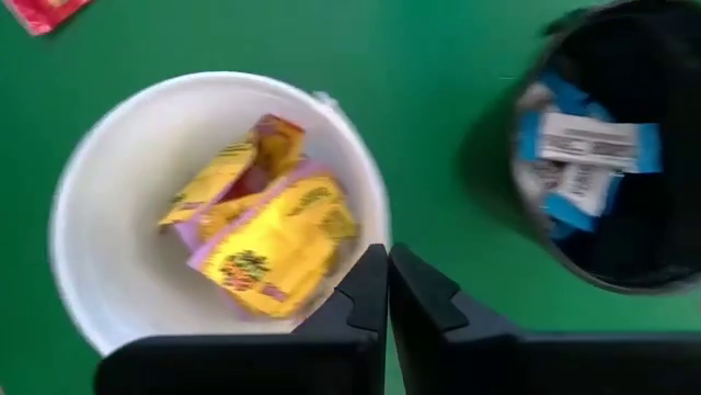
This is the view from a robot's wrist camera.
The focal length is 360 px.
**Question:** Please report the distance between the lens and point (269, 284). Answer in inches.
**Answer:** 7.6 inches.

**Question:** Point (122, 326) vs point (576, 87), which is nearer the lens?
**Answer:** Point (122, 326) is closer to the camera.

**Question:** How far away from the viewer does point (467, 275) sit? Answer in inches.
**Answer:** It's 11.3 inches away.

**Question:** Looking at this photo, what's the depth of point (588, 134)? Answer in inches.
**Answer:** Point (588, 134) sits about 8.9 inches away.

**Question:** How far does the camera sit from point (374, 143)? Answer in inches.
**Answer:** 10.9 inches or so.

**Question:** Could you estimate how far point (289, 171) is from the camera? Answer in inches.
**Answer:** I'd say 7.6 inches.

